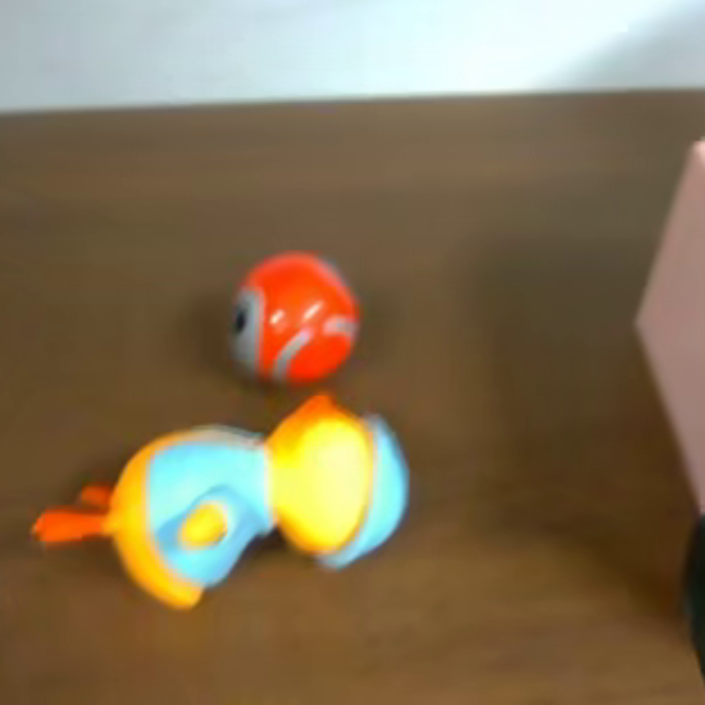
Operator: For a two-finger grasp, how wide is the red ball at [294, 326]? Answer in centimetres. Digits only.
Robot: 5.3
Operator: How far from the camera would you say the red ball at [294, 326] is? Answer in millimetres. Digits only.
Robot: 312
